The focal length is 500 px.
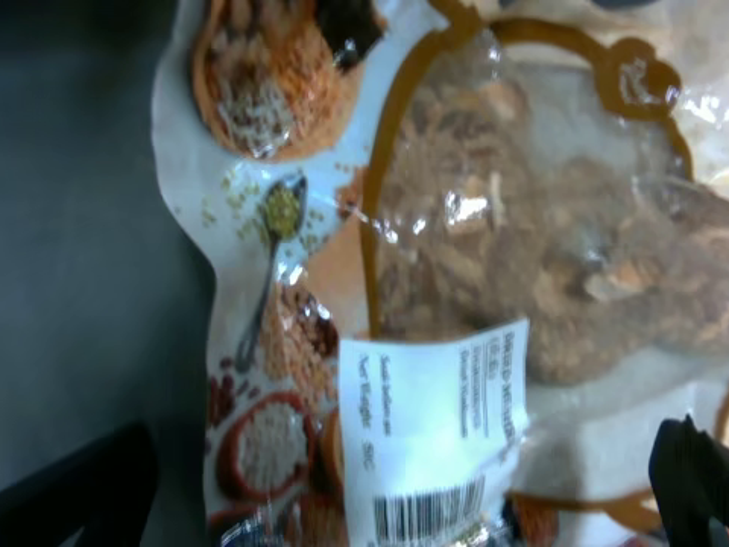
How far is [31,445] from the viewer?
0.326ft

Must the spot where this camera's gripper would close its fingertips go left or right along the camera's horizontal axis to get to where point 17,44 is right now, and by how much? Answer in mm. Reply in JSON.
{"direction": "left", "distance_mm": 70}

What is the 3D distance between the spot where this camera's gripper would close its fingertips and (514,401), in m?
0.03

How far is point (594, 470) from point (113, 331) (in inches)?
4.47

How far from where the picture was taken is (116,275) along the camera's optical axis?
102 millimetres

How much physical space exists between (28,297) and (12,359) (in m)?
0.01

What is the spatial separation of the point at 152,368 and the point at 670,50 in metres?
0.14

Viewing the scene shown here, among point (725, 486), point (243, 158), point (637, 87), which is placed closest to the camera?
point (725, 486)

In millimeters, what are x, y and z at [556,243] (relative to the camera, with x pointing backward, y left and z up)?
(-108, -43, 7)

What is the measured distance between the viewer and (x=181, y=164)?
90mm

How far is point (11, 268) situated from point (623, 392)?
13.6cm

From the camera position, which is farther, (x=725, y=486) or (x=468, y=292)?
(x=468, y=292)

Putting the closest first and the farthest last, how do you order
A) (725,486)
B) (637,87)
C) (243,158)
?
(725,486)
(243,158)
(637,87)

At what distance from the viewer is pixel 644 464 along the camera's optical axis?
0.12 meters

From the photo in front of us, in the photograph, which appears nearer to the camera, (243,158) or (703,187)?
(243,158)

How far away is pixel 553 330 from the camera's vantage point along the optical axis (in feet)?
0.36

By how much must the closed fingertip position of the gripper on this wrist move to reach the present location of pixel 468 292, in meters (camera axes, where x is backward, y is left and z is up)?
(-0.010, -0.015, 0.030)

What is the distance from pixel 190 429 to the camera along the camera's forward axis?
4.21 inches

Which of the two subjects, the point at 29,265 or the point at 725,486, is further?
the point at 29,265

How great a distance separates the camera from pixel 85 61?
9.8 centimetres

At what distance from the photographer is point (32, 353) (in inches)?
3.88

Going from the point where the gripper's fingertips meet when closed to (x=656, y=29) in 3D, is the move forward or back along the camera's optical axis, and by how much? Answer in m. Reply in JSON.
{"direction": "forward", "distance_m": 0.020}

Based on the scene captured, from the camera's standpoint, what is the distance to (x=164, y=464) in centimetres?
10.6

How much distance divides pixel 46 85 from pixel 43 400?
0.195 ft

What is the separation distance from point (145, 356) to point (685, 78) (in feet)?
0.47

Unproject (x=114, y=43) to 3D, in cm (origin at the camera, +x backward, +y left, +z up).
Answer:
(-9.9, 4.8, 4.4)

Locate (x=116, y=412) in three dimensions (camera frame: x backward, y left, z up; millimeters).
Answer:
(-103, 50, -28)
